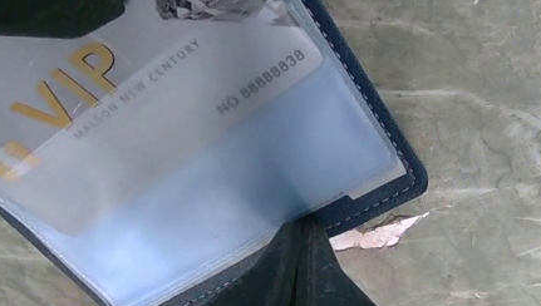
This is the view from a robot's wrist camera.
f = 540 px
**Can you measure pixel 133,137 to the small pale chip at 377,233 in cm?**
7.1

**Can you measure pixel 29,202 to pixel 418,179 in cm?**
10.0

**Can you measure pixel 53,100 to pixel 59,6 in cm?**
3.0

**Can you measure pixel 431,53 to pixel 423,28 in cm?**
0.6

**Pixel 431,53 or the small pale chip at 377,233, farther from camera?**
small pale chip at 377,233

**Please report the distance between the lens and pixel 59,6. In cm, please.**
10.4

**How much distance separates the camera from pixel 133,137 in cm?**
13.3

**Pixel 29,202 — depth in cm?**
14.4

